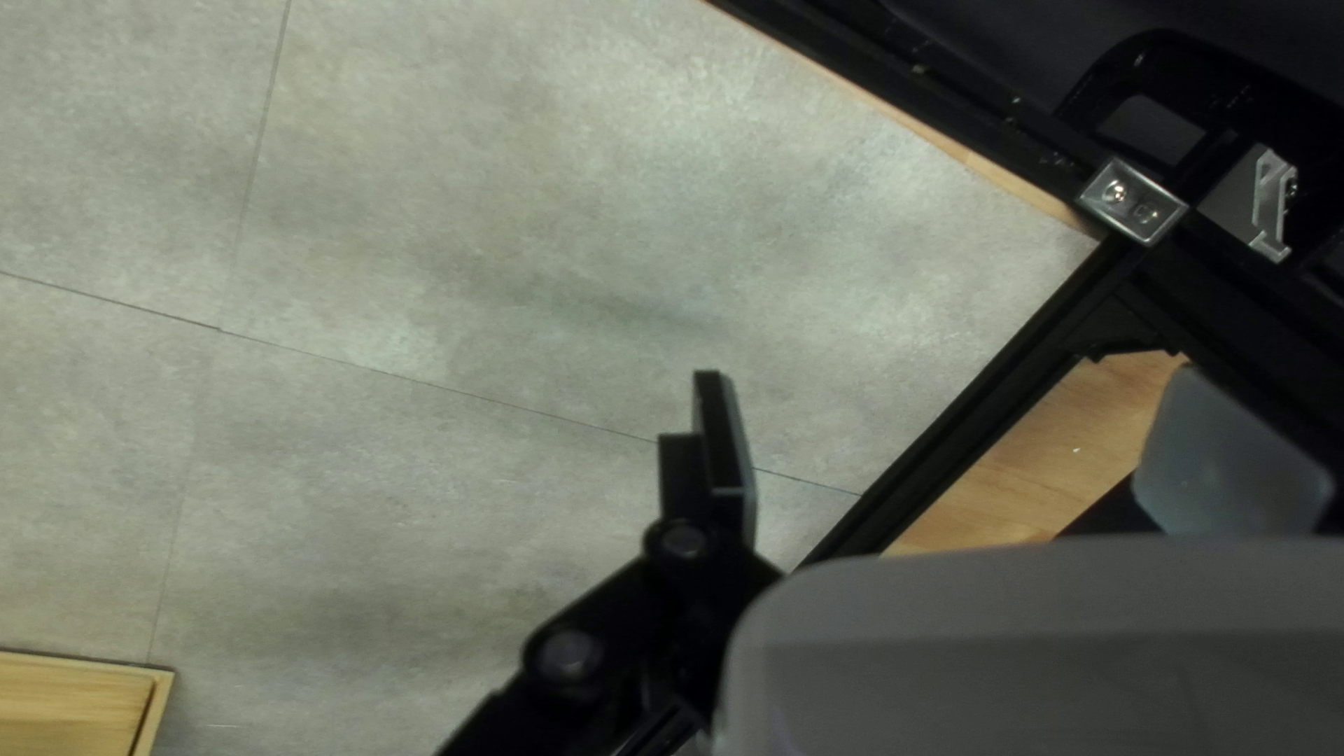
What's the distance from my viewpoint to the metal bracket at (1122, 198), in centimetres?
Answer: Approximately 28.8 centimetres.
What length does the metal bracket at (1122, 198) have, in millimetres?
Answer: Approximately 34 millimetres.
